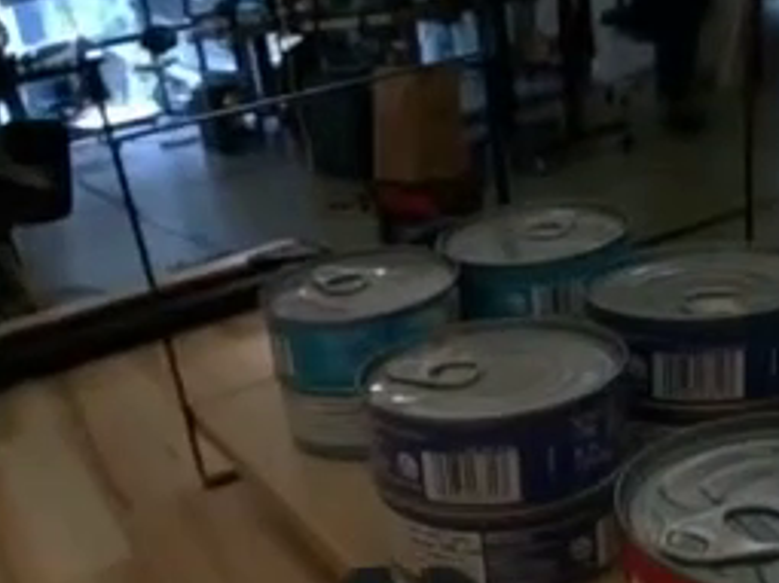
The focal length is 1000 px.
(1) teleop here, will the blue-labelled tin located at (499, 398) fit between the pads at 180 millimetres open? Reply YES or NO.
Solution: YES
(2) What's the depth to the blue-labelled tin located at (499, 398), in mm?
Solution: 300
